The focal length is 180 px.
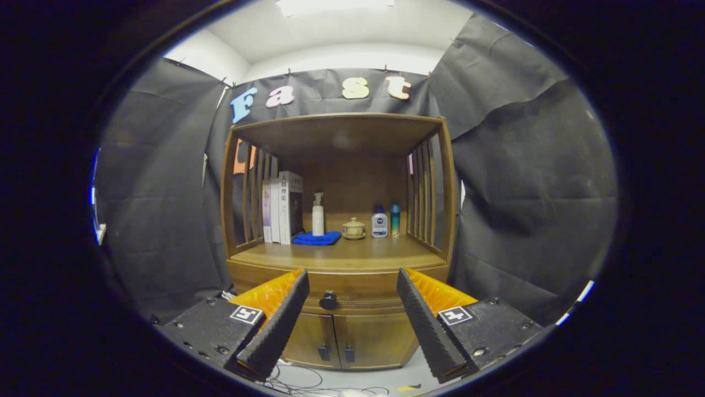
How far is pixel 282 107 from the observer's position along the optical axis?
0.977 meters

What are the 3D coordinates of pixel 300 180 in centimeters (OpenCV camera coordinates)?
(-22.8, -9.3, 68.1)

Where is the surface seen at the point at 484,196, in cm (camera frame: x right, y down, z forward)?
(62.5, -2.7, 71.1)

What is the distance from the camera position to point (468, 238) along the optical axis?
835mm

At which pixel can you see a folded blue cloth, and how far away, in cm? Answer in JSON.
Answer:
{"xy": [318, 240], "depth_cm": 56.4}

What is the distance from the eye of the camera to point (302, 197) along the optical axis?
2.292ft

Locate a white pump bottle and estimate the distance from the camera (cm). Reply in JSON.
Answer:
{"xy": [318, 216], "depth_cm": 64.6}

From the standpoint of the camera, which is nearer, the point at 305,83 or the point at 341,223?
the point at 341,223

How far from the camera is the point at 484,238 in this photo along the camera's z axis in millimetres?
713

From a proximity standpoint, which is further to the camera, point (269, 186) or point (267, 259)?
point (269, 186)

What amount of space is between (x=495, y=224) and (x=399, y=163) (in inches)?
22.54

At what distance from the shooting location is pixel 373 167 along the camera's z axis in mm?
714

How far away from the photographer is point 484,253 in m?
0.691

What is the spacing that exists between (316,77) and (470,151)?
4.011 feet

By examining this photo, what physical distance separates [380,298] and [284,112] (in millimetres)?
1251

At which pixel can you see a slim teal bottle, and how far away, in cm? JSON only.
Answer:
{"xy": [395, 219], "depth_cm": 67.3}

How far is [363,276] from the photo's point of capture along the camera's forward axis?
336 mm

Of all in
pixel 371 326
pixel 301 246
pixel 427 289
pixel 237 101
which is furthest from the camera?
pixel 237 101

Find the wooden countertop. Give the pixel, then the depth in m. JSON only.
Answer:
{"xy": [342, 256], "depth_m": 0.448}

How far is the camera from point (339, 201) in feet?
2.307

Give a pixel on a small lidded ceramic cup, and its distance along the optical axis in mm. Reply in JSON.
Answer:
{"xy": [353, 228], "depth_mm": 646}

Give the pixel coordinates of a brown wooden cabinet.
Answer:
(363, 331)
